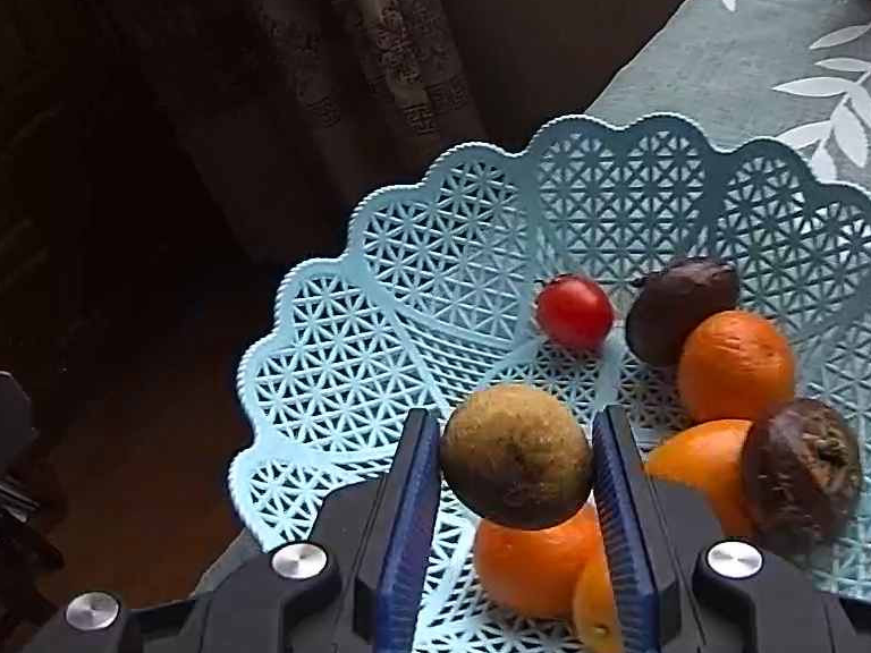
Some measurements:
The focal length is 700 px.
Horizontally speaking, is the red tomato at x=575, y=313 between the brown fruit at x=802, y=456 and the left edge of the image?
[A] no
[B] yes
[B]
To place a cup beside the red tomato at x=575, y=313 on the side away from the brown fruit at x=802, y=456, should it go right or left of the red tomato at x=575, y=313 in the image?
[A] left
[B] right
[A]
